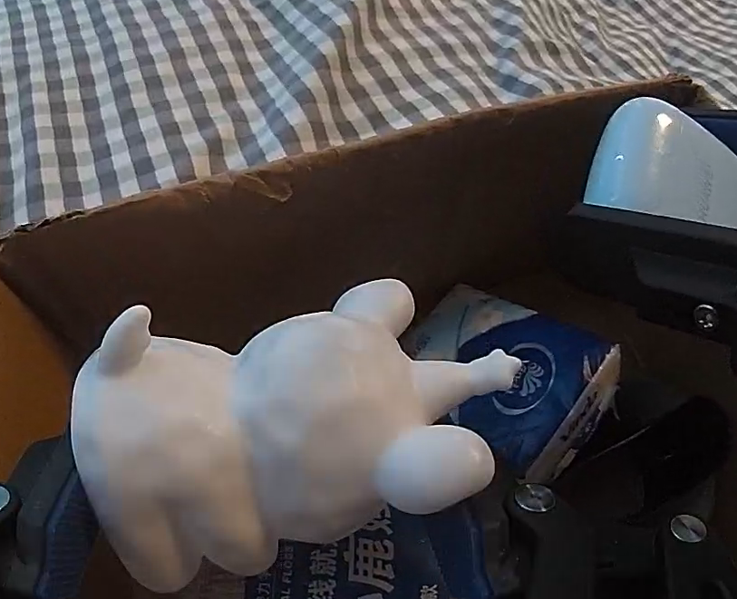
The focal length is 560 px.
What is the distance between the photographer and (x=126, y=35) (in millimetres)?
292

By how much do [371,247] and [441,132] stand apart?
0.04 m

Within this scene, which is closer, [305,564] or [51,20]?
[305,564]

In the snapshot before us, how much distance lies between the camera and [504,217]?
0.581ft

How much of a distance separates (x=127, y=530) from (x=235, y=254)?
0.08 meters

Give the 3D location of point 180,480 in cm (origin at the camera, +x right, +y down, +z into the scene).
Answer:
(-2.7, 2.8, 7.8)

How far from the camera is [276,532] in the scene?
87 mm

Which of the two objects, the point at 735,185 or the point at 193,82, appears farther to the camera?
the point at 193,82

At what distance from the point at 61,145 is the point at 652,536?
287 mm

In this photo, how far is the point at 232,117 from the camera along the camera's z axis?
0.27 m

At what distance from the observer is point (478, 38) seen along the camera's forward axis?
0.33 m

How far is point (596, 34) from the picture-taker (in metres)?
0.39

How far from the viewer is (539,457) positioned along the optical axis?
0.505ft

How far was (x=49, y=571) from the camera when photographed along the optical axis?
6.0 centimetres

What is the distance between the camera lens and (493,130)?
5.59 inches

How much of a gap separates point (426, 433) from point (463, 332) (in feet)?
0.36

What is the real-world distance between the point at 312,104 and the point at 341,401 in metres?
0.21

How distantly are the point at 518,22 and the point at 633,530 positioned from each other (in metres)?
0.34

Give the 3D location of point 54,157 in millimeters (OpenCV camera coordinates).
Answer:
(-155, -70, 240)

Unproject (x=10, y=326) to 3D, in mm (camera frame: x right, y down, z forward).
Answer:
(-80, 8, 107)

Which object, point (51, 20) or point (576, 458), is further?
point (51, 20)

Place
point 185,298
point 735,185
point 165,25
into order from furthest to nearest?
point 165,25, point 185,298, point 735,185

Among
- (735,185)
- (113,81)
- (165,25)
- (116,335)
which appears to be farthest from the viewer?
(165,25)
